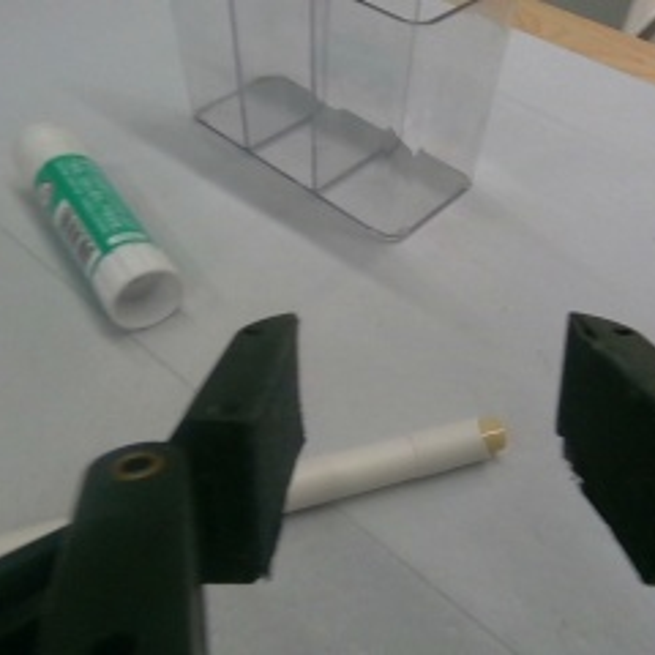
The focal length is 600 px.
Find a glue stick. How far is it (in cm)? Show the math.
Location: (124, 266)
Edges: (66, 242), (125, 203)
Apparent size = sqrt((125 - 66)**2 + (242 - 203)**2) = 71 px
Physical size ~ 2.3 cm
Distance from the camera = focal length * physical size / apparent size = 600 * 2.3 / 71 = 19.4 cm
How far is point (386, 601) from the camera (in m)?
0.151
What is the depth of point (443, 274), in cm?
22.6
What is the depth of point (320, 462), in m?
0.162
